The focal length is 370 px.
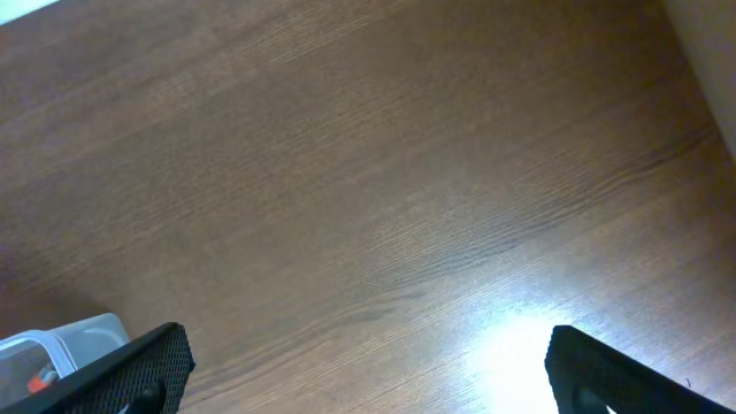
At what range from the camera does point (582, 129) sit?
0.40 m

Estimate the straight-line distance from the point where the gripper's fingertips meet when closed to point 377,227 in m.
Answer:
0.29

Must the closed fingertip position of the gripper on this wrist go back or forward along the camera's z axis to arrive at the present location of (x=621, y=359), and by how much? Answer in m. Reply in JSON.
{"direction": "back", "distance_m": 0.023}

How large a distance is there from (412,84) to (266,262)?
23.5cm

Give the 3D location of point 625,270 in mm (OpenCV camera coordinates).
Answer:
(279, 70, 396)

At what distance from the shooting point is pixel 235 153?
37.3 cm

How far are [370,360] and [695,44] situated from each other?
48.2 centimetres

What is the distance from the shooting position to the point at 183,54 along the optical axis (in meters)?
0.37

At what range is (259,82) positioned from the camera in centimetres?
37.6

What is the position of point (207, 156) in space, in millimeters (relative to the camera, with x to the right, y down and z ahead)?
(-157, -49, 372)

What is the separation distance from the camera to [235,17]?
0.38 m

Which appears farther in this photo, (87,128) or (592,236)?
(592,236)

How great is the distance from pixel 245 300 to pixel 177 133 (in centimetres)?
18.0

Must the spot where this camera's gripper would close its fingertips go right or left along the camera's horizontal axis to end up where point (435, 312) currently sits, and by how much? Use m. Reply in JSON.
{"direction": "right", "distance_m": 0.073}

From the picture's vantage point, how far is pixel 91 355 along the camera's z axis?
13.53 inches

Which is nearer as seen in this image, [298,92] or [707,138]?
[298,92]

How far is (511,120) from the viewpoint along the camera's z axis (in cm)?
39.2

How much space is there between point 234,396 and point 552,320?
336mm

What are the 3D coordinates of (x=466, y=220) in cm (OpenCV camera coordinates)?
(10.5, 1.5, 38.7)

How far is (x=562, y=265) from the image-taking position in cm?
39.2

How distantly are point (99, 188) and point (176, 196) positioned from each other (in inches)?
2.96

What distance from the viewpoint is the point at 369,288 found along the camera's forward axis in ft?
1.24

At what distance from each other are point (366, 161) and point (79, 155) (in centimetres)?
28.3

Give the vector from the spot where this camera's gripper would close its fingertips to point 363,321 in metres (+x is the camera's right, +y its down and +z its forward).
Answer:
(0.000, 0.082, 0.283)
